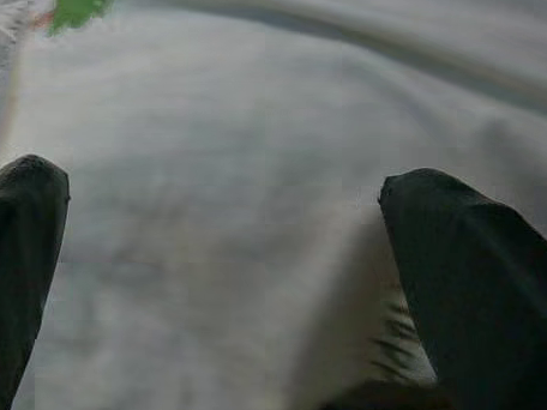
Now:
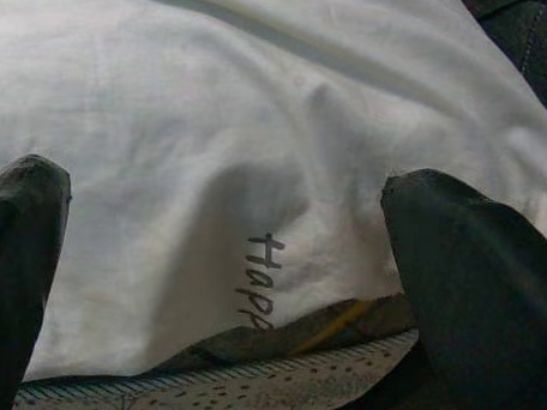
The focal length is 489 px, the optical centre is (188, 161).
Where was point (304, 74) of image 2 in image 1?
[470, 107]
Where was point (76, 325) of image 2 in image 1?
[210, 383]
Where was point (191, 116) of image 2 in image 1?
[344, 157]
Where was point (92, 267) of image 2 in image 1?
[230, 321]
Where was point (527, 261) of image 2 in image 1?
on the gripper
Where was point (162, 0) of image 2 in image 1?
[301, 30]
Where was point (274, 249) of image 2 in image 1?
hidden
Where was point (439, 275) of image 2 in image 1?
on the gripper
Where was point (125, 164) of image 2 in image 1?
[270, 210]
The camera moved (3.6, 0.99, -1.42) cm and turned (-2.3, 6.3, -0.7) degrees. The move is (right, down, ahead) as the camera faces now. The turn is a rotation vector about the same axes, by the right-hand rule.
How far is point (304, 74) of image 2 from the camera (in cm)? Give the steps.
Same point in image 1: (470, 107)
Lens distortion: small
With the camera's turn undone = (470, 107) rotated by (2.3, -6.3, 0.7) degrees = (404, 93)
Parallax in x = 404 - 304 = 100 px
Pixels from centre = 404 - 188 = 216 px
Depth = (focal length × move right - pixels from centre × move ahead) / parallax = (489 × 3.6 - 216 × (-1.42)) / 100 = (1760.4 - (-306.72)) / 100 = 2067.12 / 100 = 20.7 cm
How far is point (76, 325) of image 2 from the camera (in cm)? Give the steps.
Same point in image 1: (210, 383)
Lens distortion: small
With the camera's turn undone = (210, 383) rotated by (2.3, -6.3, 0.7) degrees = (154, 360)
Parallax in x = 154 - 76 = 78 px
Pixels from centre = 154 - 188 = -34 px
Depth = (focal length × move right - pixels from centre × move ahead) / parallax = (489 × 3.6 - (-34) × (-1.42)) / 78 = (1760.4 - 48.28) / 78 = 1712.12 / 78 = 22.0 cm
